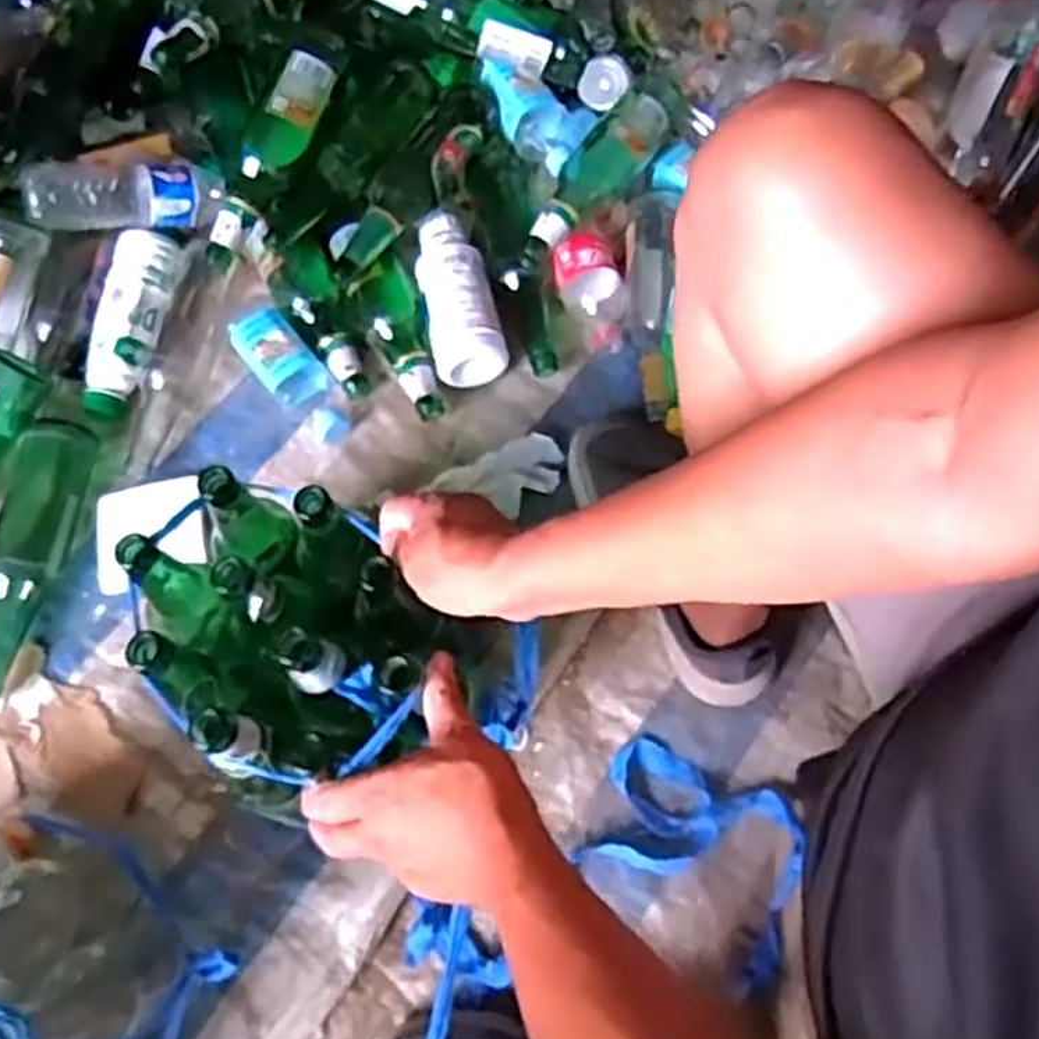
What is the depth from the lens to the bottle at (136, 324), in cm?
97.5
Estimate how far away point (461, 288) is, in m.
0.943
